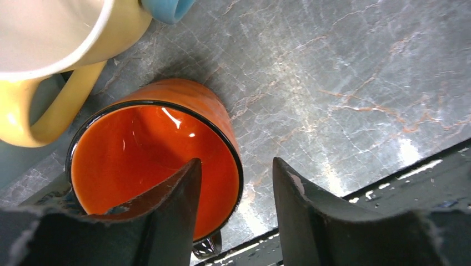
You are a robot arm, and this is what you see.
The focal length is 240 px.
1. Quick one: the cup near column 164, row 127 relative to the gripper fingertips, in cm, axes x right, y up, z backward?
-6.0, 2.4, -4.9
